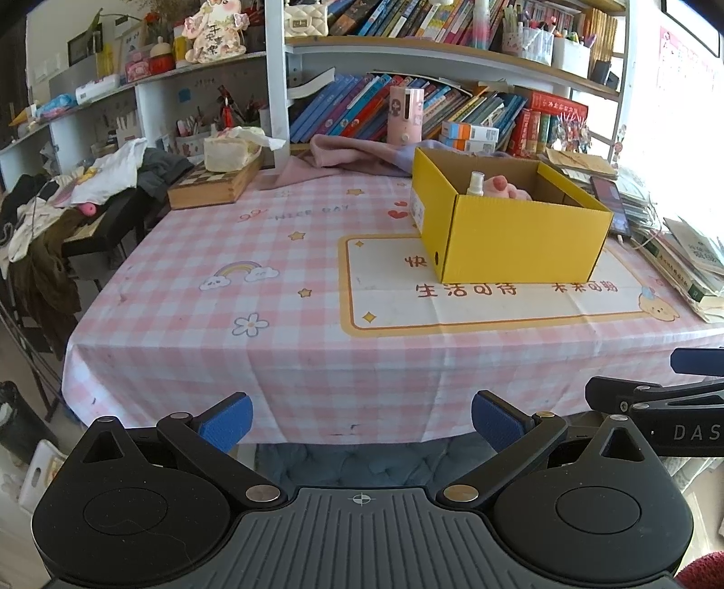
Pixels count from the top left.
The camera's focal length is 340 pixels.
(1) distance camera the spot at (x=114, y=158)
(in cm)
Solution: 59.3 centimetres
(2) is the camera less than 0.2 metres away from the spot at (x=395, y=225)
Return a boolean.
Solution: false
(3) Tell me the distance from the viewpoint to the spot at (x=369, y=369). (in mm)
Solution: 336 millimetres
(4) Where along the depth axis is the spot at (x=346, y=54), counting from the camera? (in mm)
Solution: 775 millimetres
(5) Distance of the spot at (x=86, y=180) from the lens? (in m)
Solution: 0.560 metres
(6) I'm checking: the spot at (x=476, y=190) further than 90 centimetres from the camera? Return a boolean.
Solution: false
